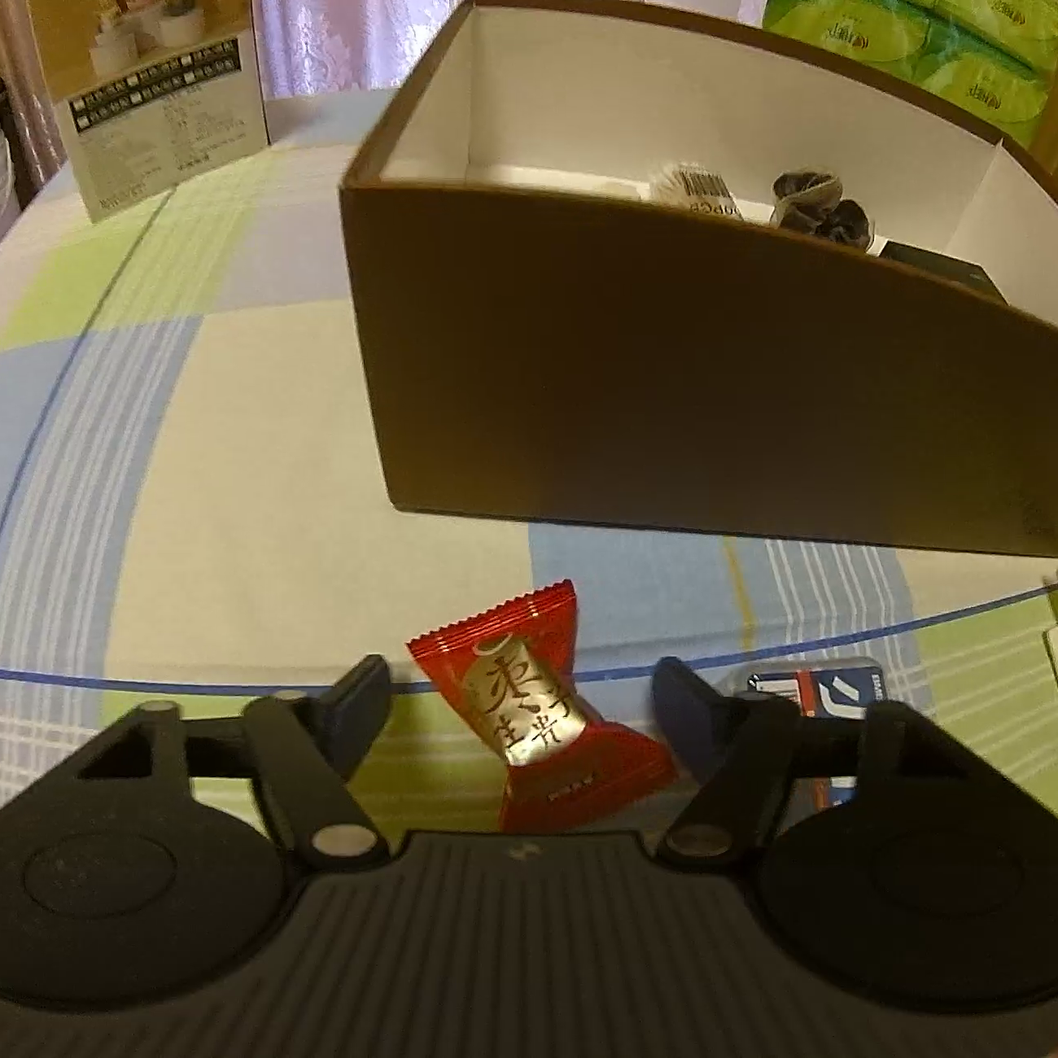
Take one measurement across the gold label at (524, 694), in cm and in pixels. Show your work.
Real size ~ 2.6 cm
Opposite edges: (480, 736), (551, 670)
Size in pixels = sqrt((551 - 480)**2 + (736 - 670)**2) = 97 px
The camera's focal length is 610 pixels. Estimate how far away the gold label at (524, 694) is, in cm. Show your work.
Depth = focal length * real size / size in pixels = 610 * 2.6 / 97 = 16.4 cm
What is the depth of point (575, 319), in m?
0.126
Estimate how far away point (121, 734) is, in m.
0.076
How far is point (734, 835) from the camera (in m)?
0.060
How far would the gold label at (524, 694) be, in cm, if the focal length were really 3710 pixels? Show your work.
Depth = focal length * real size / size in pixels = 3710 * 2.6 / 97 = 99.4 cm
